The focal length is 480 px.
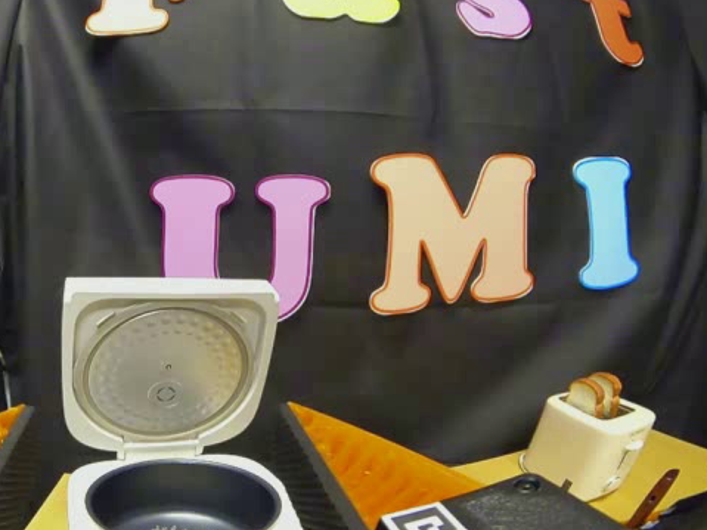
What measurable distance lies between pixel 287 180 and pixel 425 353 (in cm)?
45.3

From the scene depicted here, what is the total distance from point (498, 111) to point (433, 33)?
224 mm

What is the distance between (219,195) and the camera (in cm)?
81.2

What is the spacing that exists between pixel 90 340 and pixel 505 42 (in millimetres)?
1021

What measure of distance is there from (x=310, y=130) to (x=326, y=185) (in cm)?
11.8

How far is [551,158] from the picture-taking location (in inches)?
36.83

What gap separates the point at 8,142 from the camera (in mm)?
661

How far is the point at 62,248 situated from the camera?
740mm

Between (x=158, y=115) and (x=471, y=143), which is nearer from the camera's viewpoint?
(x=158, y=115)

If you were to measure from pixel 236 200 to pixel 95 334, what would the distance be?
454 mm

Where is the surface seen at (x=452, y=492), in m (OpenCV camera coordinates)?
(0.033, 0.066, 0.111)

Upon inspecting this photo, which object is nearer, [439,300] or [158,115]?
[158,115]

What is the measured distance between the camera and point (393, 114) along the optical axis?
86.7 cm

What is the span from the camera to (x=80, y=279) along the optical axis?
0.41 meters

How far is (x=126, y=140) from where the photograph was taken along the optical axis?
2.517 feet

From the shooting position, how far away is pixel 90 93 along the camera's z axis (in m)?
0.73

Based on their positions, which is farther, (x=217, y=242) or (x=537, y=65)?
(x=537, y=65)

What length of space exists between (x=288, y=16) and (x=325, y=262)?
550 millimetres

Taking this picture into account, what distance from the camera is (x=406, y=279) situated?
0.88 m

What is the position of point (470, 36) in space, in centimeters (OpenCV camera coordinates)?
(29.9, -52.2, 90.3)

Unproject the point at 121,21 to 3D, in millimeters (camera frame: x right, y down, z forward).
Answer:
(-431, -564, 748)
